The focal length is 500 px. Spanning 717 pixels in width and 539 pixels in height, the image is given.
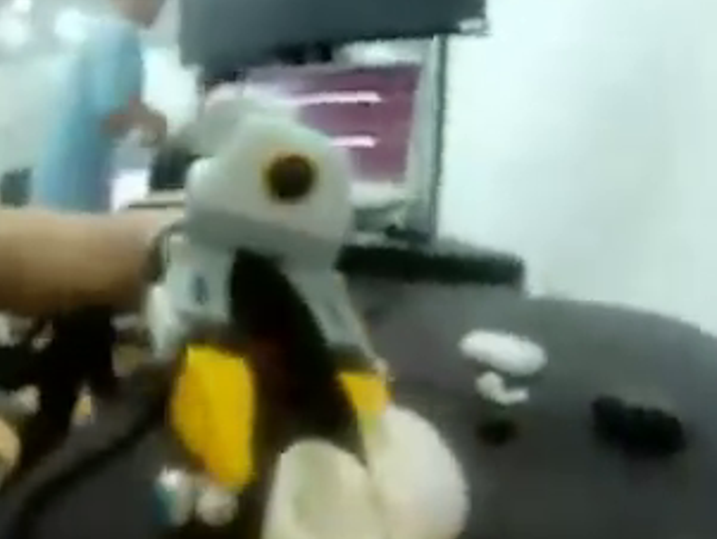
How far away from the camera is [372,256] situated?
4.251 ft

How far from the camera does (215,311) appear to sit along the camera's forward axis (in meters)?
0.188

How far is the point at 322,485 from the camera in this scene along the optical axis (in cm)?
12.3

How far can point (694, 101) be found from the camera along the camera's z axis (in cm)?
68.6

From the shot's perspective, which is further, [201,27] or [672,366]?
[201,27]

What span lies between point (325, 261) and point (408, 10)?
1.933 ft

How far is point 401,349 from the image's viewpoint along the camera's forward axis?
38.5 cm

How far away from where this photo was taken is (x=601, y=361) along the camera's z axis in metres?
0.402

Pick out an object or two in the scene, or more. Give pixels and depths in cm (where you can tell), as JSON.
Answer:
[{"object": "person", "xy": [94, 77]}, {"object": "white case", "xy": [503, 351], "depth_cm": 35.3}]

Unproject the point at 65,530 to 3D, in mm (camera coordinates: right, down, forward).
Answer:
(-97, 83, 130)

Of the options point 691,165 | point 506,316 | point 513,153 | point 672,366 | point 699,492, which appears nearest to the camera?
point 699,492

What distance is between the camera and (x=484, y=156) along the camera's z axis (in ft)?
5.926

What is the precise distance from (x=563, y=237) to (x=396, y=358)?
98.3cm

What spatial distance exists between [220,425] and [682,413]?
30.9 centimetres

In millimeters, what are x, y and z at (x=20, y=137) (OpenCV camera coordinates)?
(-2034, -895, 2532)

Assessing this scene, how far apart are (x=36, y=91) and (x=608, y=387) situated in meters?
3.303

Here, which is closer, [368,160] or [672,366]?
[672,366]

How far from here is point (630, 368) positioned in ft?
1.274
